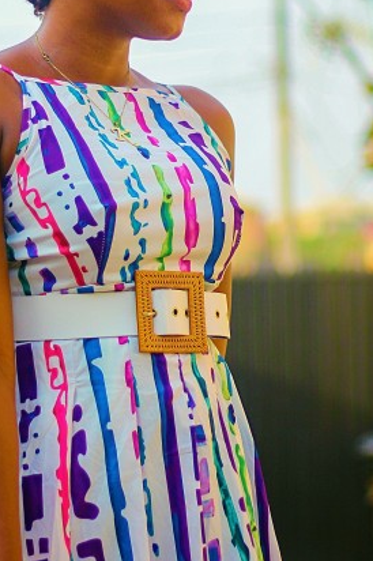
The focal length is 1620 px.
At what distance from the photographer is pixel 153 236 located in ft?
6.17

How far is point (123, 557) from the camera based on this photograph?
5.92 ft

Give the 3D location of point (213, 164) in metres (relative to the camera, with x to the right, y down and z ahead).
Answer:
(0.03, -0.15, 2.02)

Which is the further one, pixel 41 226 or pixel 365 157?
pixel 365 157

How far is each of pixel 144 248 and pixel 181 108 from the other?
0.30 metres

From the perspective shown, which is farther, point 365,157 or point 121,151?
point 365,157

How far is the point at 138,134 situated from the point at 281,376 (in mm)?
10693

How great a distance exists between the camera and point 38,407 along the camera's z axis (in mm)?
1829

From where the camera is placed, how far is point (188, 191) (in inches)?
75.8

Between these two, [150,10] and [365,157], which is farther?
[365,157]

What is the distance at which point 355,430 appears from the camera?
12.5 m

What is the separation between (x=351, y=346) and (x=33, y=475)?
430 inches

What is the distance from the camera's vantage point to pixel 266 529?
6.46 feet

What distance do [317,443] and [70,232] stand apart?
10.8 meters

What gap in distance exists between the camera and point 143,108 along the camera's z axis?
2052 millimetres

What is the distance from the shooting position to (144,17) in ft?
6.51

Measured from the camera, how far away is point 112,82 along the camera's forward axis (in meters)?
2.08

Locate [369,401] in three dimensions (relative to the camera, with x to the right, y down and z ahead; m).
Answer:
(1.40, 0.92, 12.54)

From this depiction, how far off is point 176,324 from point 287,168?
19.9 metres

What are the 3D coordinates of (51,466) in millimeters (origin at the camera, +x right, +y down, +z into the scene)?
(-150, 206, 1806)

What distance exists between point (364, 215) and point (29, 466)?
53983mm
